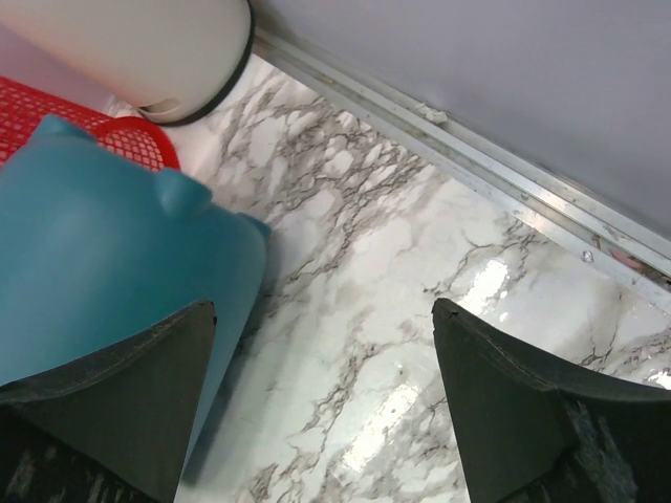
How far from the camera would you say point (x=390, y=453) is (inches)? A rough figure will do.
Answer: Point (x=390, y=453) sits 13 inches from the camera.
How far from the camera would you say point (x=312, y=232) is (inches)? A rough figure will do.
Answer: Point (x=312, y=232) sits 15 inches from the camera.
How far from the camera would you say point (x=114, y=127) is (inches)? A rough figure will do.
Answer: Point (x=114, y=127) sits 18 inches from the camera.
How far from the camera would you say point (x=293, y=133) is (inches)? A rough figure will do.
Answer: Point (x=293, y=133) sits 17 inches from the camera.
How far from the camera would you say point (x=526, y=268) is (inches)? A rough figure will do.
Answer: Point (x=526, y=268) sits 12 inches from the camera.
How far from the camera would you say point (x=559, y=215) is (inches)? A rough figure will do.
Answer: Point (x=559, y=215) sits 12 inches from the camera.
